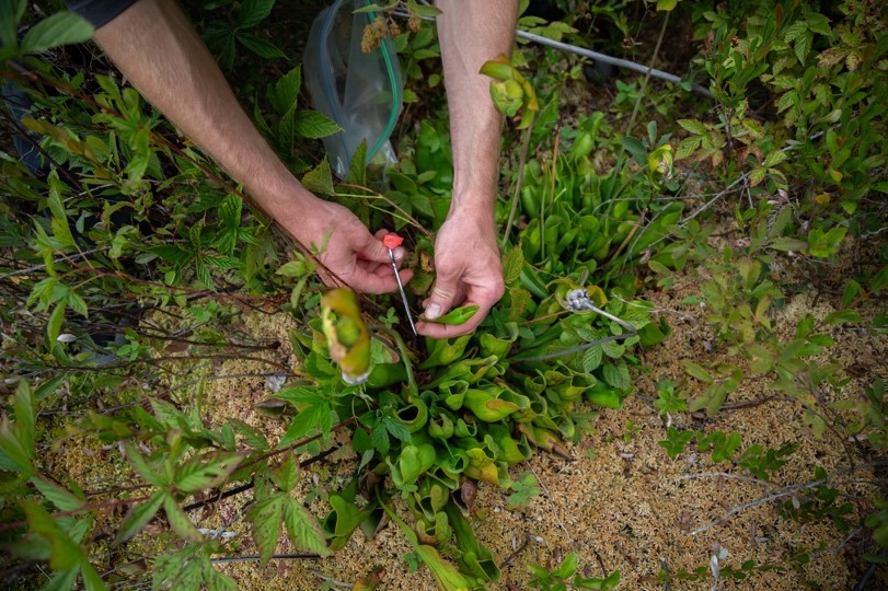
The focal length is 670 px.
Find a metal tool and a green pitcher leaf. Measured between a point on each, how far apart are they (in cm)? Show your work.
Metal tool: at (391, 246), depth ≈ 83.1 cm
Green pitcher leaf: at (457, 315), depth ≈ 82.7 cm
Gap in the image plane ≈ 11.8 cm
Depth gap = 83.1 − 82.7 = 0.4 cm
Straight-line distance = √(gap in the image plane² + depth gap²) = √(11.8² + 0.4²) = 11.8 cm
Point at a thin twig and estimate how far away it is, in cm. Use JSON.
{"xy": [758, 502], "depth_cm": 81.1}
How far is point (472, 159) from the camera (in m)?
0.847
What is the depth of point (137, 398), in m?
1.020
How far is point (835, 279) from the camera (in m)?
1.001
